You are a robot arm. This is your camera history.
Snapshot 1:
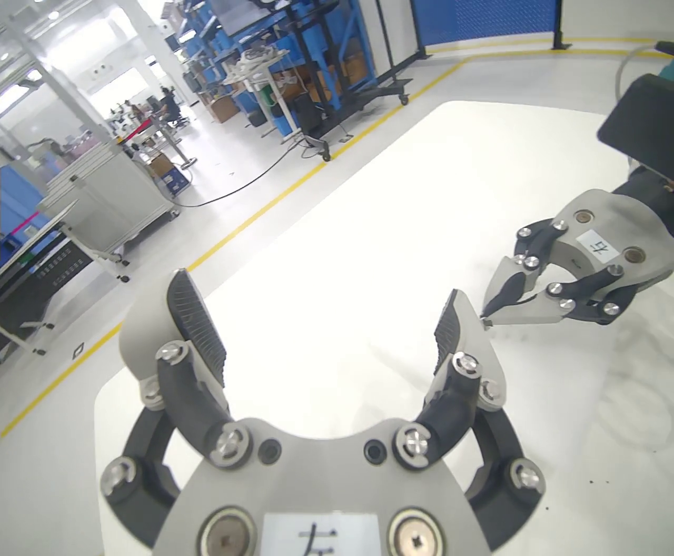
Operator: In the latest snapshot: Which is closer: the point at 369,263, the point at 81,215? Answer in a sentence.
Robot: The point at 369,263 sits closer.
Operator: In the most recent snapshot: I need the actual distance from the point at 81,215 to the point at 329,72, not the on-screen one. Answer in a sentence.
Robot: The distance is about 9.3 ft.
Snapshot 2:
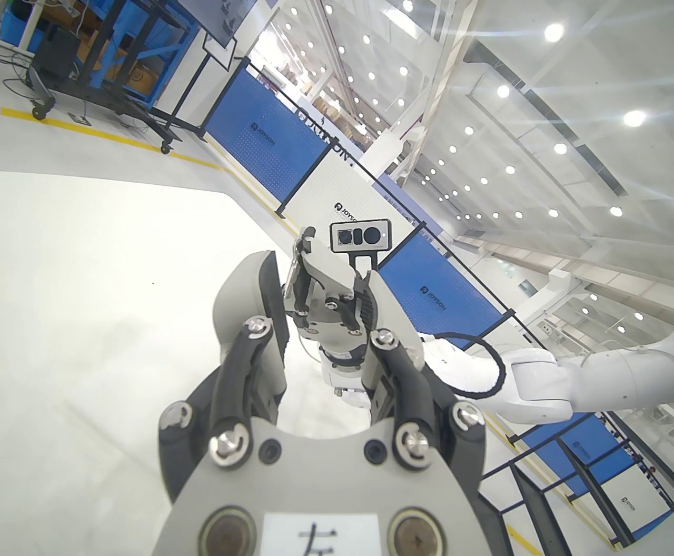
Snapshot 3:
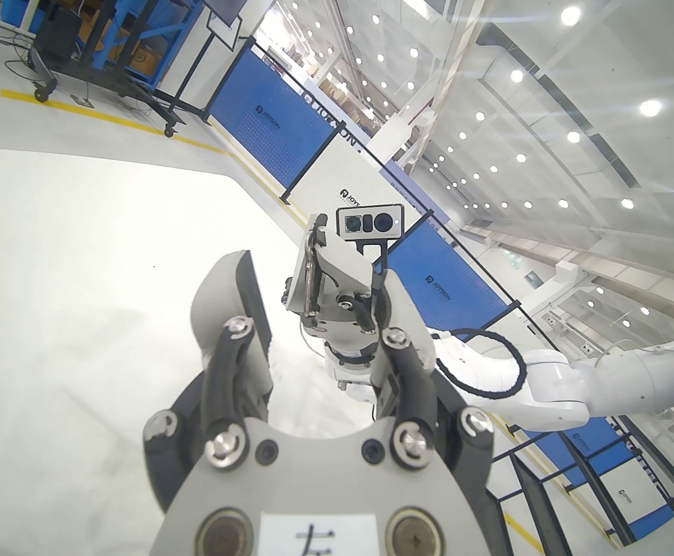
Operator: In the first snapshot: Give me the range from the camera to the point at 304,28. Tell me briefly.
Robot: Around 6.0 ft.
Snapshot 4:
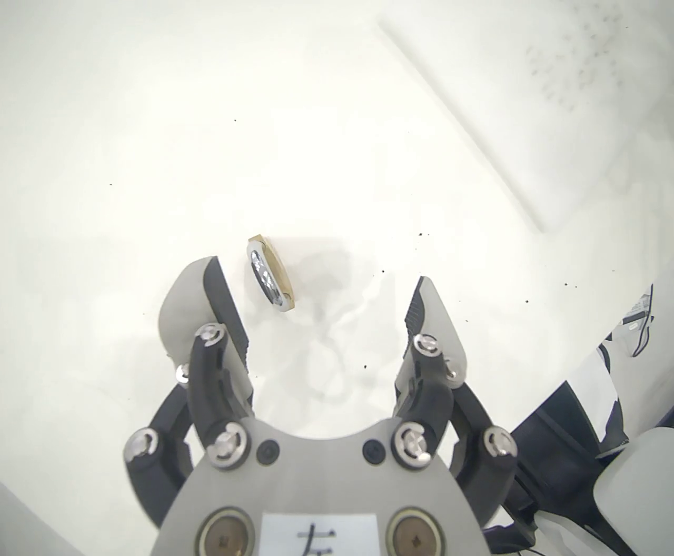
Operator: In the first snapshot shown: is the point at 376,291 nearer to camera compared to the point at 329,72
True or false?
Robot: true
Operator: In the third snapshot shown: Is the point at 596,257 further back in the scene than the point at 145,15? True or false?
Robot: true
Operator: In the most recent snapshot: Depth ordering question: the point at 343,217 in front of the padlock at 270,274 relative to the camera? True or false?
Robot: false
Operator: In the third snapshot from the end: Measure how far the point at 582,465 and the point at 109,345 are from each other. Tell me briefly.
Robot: About 7.7 ft, straight-line.
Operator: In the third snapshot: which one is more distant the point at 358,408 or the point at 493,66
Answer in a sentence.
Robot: I'd go with the point at 493,66.
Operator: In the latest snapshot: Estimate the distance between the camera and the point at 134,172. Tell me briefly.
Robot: Maybe 0.5 ft.
